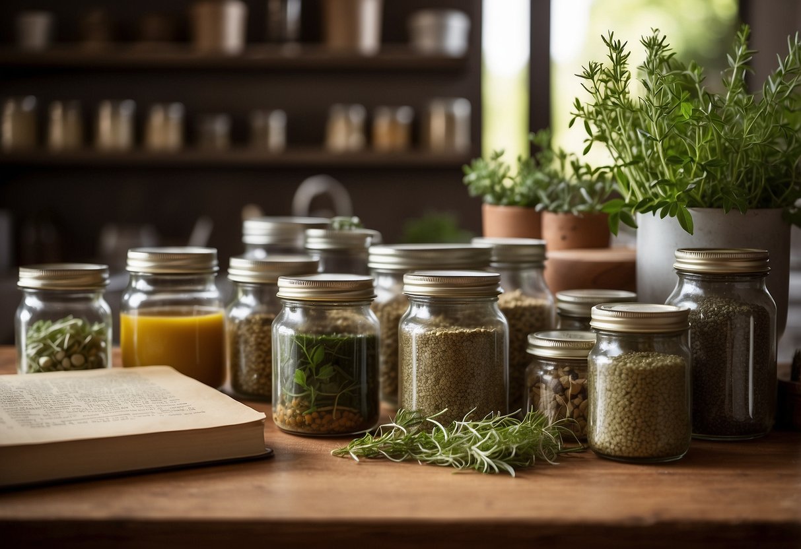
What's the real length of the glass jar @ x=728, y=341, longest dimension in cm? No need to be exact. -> Roughly 16 cm.
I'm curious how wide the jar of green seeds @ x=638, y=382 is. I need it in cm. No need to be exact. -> Roughly 8 cm.
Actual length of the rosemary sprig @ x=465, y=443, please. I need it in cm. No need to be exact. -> Roughly 20 cm.
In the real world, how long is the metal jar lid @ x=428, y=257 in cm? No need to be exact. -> Roughly 11 cm.
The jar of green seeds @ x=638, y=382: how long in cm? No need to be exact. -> Roughly 12 cm.
